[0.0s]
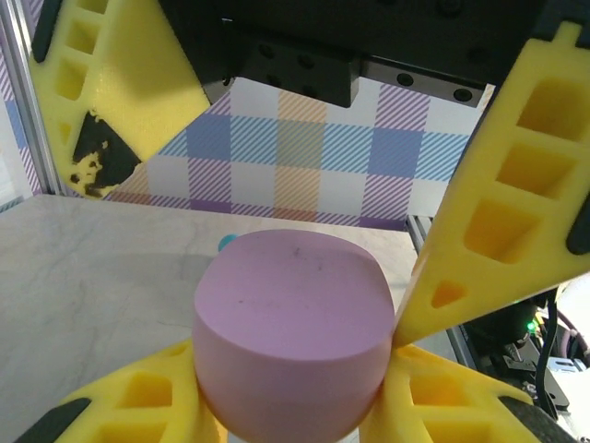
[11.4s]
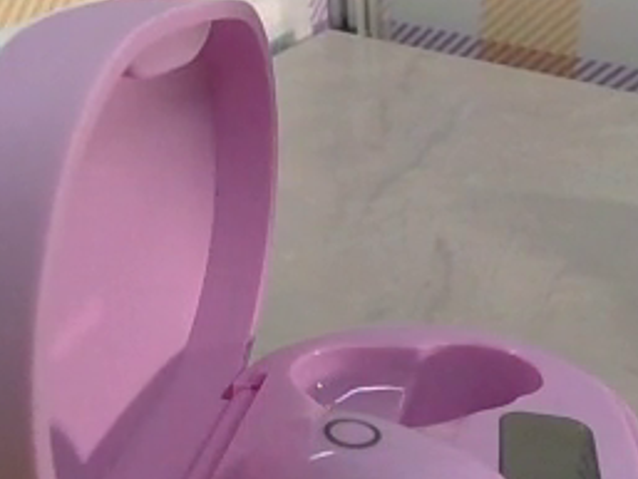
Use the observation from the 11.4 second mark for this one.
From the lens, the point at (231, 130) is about 4.0 inches away.
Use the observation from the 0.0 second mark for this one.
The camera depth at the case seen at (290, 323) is 2.4 inches.
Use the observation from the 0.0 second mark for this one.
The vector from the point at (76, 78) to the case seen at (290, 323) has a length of 3.6 inches.
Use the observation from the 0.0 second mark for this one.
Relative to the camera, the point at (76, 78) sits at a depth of 3.9 inches.
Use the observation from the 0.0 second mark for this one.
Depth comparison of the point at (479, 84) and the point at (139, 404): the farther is the point at (479, 84).
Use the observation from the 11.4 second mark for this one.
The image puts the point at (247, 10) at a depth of 3.6 inches.
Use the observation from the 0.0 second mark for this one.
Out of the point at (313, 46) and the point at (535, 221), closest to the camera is the point at (535, 221).
